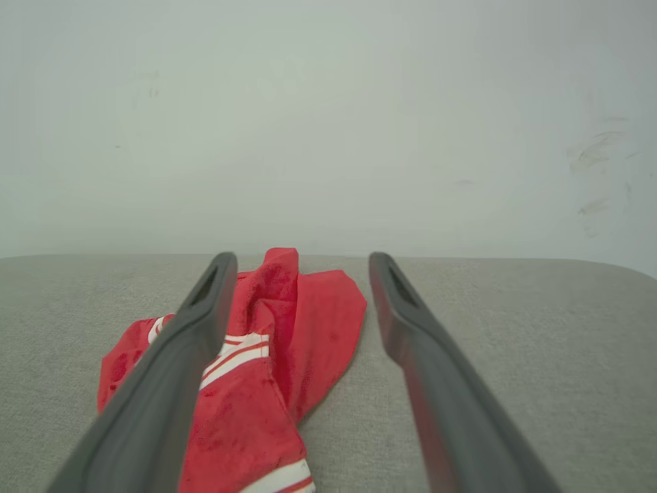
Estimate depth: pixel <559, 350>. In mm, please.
303
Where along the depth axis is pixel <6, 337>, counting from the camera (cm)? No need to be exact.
32
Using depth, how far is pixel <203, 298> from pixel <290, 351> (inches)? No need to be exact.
7
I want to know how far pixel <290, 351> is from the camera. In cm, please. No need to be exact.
25
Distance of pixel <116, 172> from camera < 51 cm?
no
